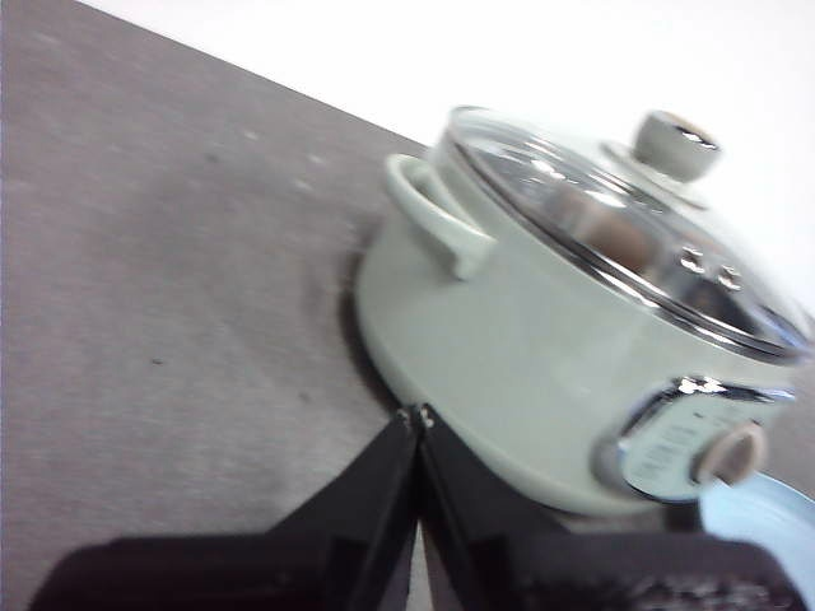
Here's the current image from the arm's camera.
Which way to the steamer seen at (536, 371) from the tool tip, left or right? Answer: right
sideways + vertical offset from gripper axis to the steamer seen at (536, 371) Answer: right: 2.1 inches, down: 1.8 inches
